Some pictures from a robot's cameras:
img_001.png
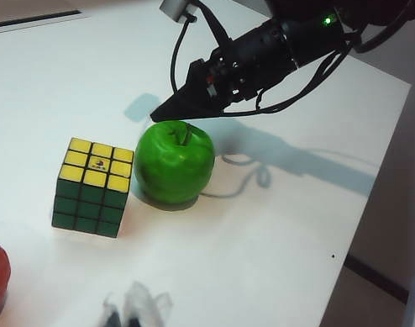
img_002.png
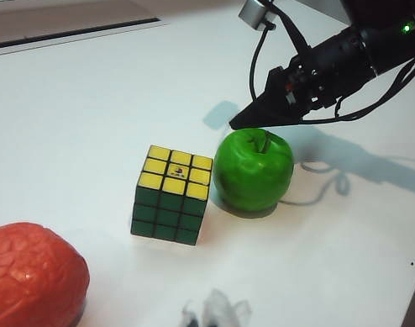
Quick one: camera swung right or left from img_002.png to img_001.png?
right

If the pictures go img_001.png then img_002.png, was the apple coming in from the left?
yes

